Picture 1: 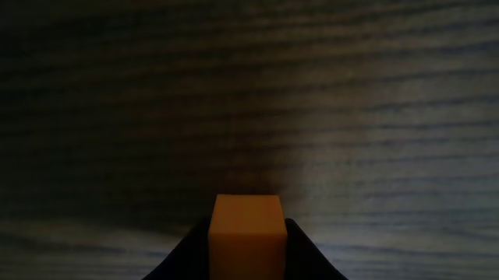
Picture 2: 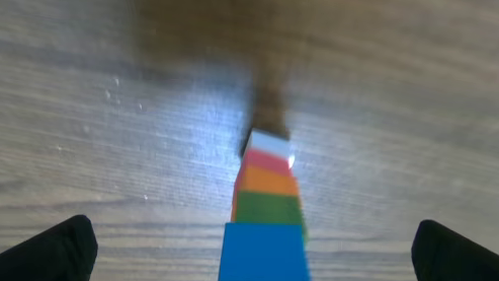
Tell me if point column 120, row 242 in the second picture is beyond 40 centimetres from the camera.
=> No.
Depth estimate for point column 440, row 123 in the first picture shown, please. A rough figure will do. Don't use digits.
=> Ten centimetres.
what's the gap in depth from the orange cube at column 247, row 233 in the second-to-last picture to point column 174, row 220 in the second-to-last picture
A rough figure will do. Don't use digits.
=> Three centimetres.
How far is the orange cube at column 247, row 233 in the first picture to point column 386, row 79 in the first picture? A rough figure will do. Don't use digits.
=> Eight centimetres.
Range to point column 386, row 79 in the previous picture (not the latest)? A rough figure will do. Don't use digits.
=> Ten centimetres.
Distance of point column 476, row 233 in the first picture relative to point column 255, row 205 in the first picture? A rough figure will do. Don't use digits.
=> Eleven centimetres.
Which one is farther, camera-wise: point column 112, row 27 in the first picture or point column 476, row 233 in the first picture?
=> Point column 476, row 233 in the first picture.
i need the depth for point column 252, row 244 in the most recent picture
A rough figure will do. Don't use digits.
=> Eleven centimetres.
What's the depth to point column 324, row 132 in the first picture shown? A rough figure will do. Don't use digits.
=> Ten centimetres.
